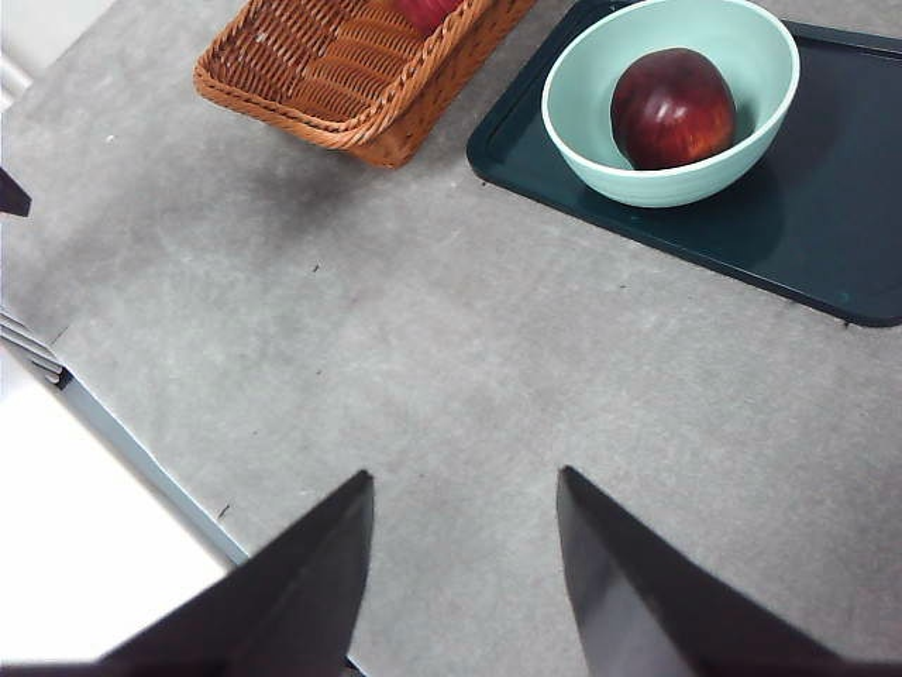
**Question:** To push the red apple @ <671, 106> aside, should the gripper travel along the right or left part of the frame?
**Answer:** right

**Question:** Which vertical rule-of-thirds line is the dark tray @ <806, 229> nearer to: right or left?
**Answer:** right

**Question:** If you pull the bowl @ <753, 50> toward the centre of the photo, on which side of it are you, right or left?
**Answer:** left

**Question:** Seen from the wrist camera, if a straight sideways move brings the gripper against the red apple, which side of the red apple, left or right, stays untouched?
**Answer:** right

